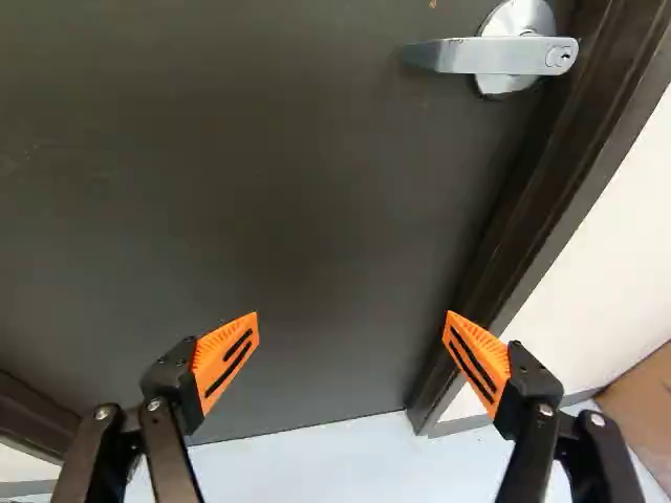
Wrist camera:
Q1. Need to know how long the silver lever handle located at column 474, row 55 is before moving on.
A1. Roughly 145 mm.

